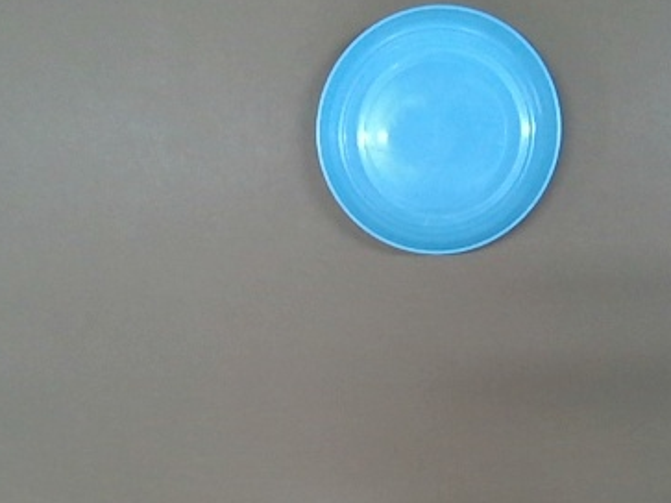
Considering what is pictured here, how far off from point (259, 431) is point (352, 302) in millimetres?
148

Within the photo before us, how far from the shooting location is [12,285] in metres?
0.66

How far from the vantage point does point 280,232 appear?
0.63m

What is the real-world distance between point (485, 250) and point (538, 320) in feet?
0.26

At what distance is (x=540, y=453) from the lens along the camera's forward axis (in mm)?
630

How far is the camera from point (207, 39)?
62.6 cm

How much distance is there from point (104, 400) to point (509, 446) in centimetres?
37.4

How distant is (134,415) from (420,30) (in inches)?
16.67

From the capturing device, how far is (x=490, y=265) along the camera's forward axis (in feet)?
2.03

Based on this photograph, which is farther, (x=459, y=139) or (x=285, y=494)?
(x=285, y=494)

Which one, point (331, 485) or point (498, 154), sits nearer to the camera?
point (498, 154)

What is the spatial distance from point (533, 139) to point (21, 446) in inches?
21.36

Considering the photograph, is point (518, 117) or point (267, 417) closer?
point (518, 117)

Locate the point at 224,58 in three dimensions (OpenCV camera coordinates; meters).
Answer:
(-0.093, -0.163, 0.626)

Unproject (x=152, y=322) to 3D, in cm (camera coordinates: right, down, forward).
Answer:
(-16.5, 6.5, 65.3)

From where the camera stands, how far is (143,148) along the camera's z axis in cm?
63.9

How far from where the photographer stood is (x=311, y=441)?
64.9 cm

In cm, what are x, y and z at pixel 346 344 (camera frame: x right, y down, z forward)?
(1.0, 8.4, 63.8)

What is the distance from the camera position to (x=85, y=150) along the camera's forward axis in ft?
2.11

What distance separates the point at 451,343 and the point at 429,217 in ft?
0.37

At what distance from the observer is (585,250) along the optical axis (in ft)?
2.01
